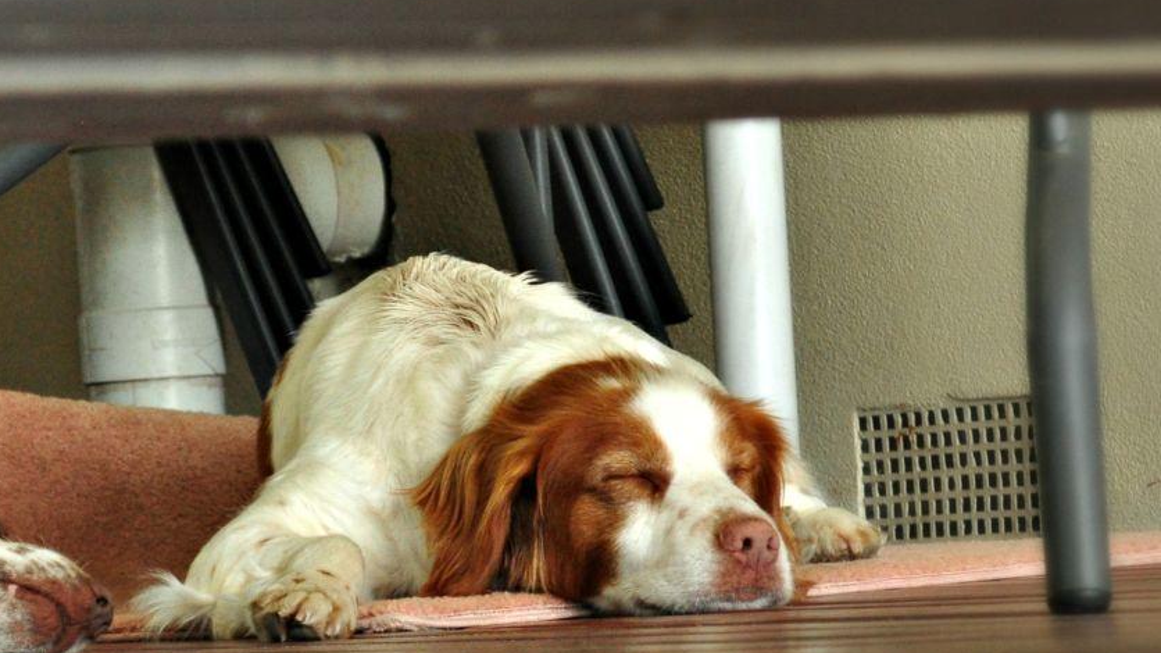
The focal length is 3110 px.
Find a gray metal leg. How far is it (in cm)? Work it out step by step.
Position in the image: (1067, 364)
Opposite edges: (1049, 111), (1081, 607)
Size in pixels = sqrt((1081 - 1049)**2 + (607 - 111)**2) = 497 px
True size ~ 25.0 cm
Depth = focal length * true size / size in pixels = 3110 * 25.0 / 497 = 156.4 cm
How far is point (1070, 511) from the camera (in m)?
1.574
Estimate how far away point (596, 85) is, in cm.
104.9
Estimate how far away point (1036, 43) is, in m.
1.040
